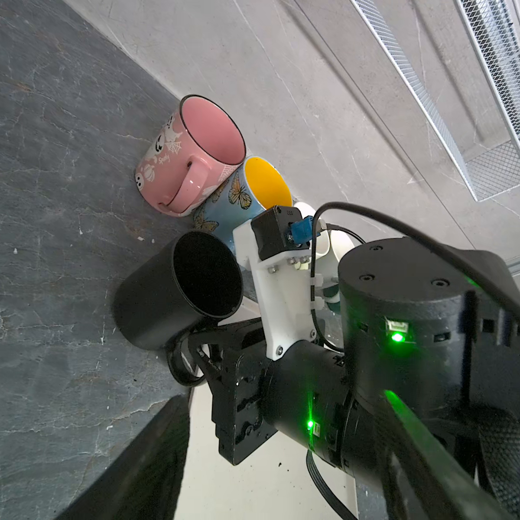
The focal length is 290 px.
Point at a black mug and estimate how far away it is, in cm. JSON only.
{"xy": [181, 293], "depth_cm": 22.7}
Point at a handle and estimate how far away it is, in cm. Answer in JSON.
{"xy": [198, 168], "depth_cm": 28.8}
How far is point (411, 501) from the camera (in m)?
0.076
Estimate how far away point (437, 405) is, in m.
0.116
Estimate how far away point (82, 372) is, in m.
0.247
